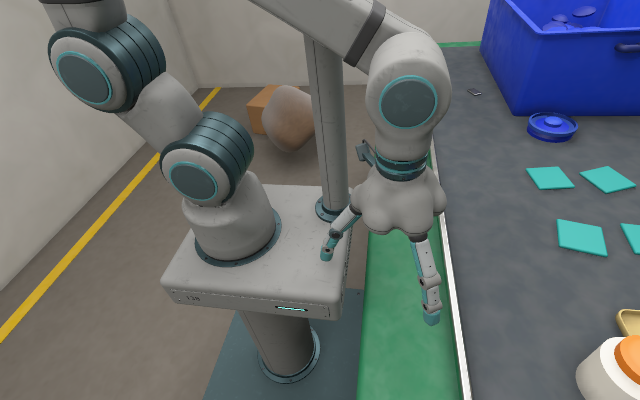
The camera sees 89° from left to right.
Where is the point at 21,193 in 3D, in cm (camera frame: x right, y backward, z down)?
(-166.9, -183.6, -3.6)

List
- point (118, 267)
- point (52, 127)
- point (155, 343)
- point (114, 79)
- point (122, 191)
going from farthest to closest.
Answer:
1. point (122, 191)
2. point (52, 127)
3. point (118, 267)
4. point (155, 343)
5. point (114, 79)

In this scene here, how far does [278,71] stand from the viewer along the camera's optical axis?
10.663 feet

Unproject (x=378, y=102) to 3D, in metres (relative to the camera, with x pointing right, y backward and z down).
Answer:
(0.056, -0.313, -0.093)

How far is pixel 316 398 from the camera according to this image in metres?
0.967

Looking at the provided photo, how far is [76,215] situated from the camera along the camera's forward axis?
2.157m

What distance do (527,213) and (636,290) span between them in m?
0.234

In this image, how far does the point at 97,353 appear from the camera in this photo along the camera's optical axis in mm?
1448

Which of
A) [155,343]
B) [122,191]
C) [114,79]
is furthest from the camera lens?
[122,191]

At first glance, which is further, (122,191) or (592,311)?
(122,191)

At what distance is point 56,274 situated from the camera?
1.796m

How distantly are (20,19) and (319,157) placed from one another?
2232 millimetres

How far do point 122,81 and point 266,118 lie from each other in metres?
1.840

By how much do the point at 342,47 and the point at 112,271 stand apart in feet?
6.269

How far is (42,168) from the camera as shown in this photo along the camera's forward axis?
1944mm

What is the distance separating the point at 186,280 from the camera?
0.581 m

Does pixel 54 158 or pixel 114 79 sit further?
pixel 54 158

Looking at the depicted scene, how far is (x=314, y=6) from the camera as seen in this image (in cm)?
33.5

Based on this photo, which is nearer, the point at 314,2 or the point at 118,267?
the point at 314,2

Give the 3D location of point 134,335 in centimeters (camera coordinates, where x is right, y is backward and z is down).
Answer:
(-84.3, -149.4, 61.6)

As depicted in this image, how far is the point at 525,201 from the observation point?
0.800 meters

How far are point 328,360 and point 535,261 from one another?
674mm

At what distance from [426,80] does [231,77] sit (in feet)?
11.309
